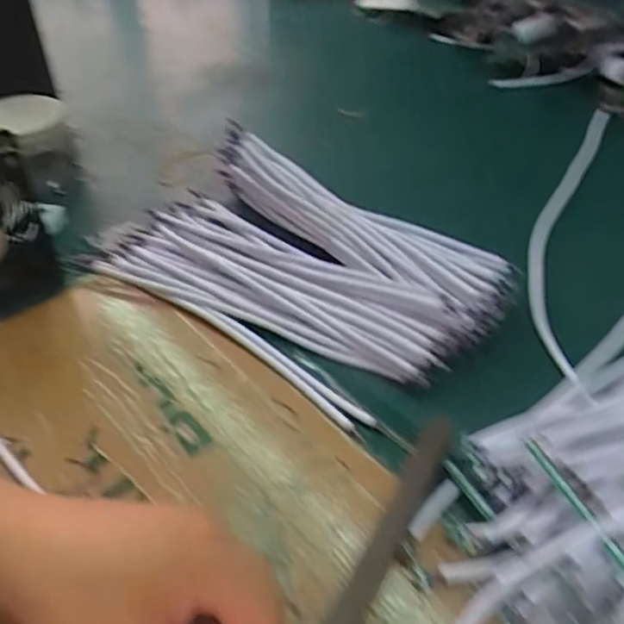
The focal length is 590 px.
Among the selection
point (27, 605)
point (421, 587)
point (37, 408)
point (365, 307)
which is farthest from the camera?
point (365, 307)

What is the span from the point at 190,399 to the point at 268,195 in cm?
21.3

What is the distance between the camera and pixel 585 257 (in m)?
0.574

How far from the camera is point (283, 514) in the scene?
0.344m

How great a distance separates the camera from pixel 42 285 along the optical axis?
490 millimetres

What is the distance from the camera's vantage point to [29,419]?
387mm

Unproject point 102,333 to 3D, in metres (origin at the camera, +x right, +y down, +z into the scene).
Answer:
(-0.156, 0.016, 0.440)

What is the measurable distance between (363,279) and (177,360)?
0.150m

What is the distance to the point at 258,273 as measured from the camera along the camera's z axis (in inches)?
18.65

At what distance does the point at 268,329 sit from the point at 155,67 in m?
0.489

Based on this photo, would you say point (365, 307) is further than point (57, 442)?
Yes

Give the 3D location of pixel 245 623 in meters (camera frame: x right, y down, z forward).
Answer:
(-0.028, 0.132, 0.249)

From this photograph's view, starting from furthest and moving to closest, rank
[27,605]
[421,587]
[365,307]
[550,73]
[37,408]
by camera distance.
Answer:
[550,73] → [365,307] → [37,408] → [421,587] → [27,605]

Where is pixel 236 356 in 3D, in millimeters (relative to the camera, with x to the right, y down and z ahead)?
(-55, 32, 431)

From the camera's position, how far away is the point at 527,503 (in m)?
0.335

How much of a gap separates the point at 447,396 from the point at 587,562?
176 mm

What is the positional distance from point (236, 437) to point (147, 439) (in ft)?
0.184

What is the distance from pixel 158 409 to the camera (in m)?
0.394

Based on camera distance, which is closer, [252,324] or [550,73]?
[252,324]

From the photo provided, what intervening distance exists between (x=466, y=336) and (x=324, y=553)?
178mm

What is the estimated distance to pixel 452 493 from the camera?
1.155 ft

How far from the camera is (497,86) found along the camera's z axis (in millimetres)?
749

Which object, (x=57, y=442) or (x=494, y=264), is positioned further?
(x=494, y=264)
